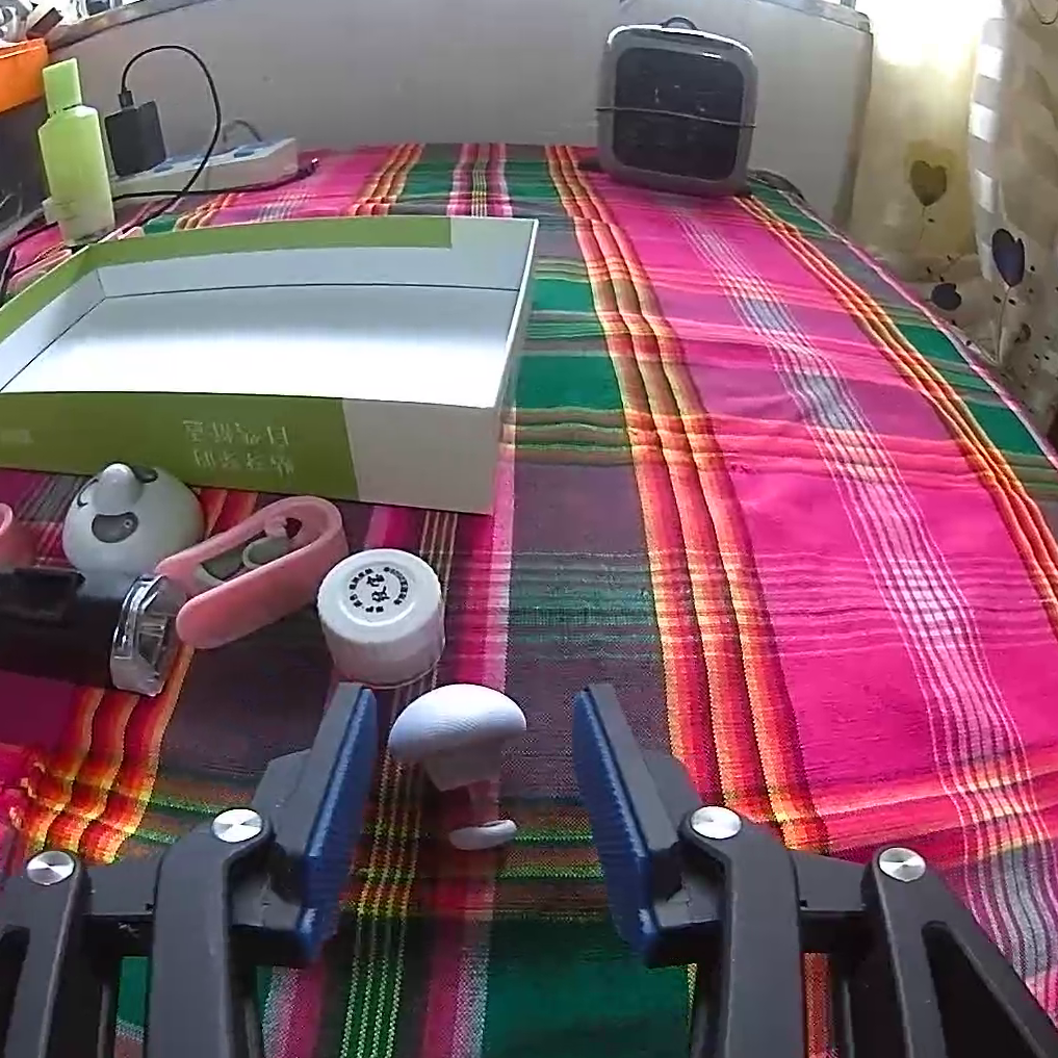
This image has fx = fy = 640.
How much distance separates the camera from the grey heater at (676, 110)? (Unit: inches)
14.5 in
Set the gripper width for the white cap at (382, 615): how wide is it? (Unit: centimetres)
2.6 cm
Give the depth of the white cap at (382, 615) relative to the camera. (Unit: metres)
0.131 m
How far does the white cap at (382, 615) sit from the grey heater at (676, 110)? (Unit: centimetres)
43.9 cm
